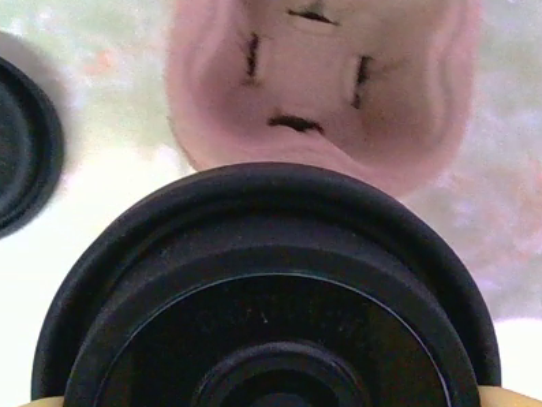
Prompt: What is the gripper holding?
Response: It is holding a round black object that looks like a lid.

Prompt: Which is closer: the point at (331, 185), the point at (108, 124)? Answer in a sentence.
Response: That would be the point at (331, 185).

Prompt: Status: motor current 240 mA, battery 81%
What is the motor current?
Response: 240 mA

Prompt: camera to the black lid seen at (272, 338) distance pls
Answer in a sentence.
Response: The camera is 8.2 cm from the black lid seen at (272, 338).

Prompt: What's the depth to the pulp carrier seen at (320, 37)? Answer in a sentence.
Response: The camera is 22.0 cm from the pulp carrier seen at (320, 37).

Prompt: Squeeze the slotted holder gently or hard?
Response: Gently

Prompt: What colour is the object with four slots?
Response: Pink

